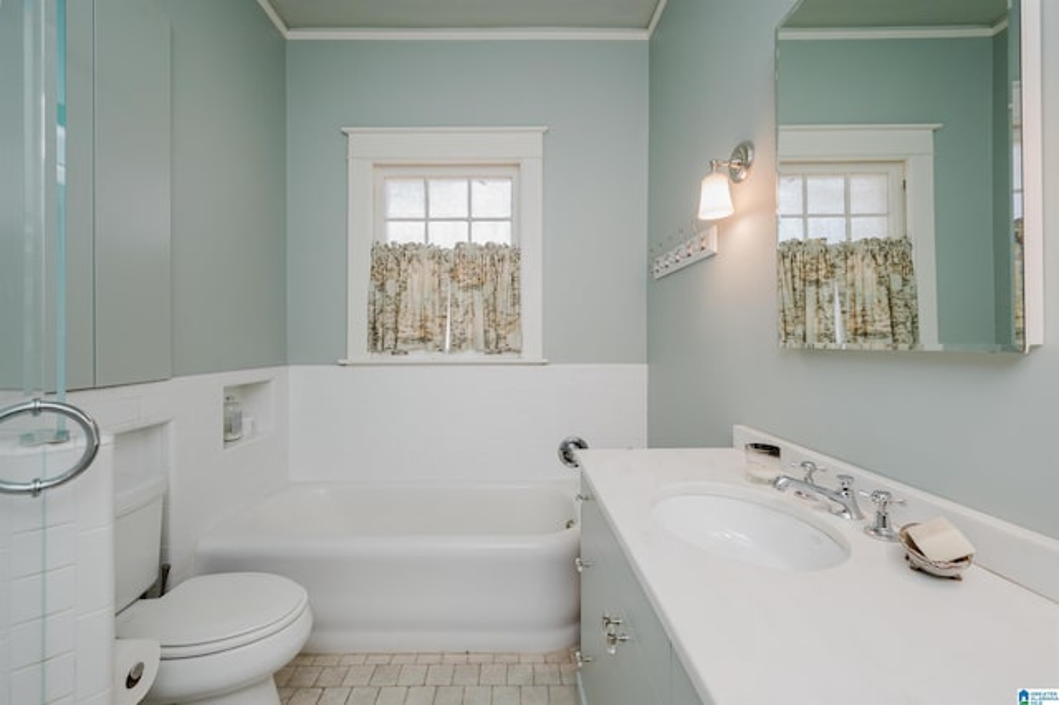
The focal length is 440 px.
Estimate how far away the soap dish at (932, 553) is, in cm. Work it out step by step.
Edges: (902, 550), (975, 550)
Real size ~ 10.8 cm
Size in pixels = 975 - 902 = 73 px
Distance = focal length * real size / size in pixels = 440 * 10.8 / 73 = 65.1 cm
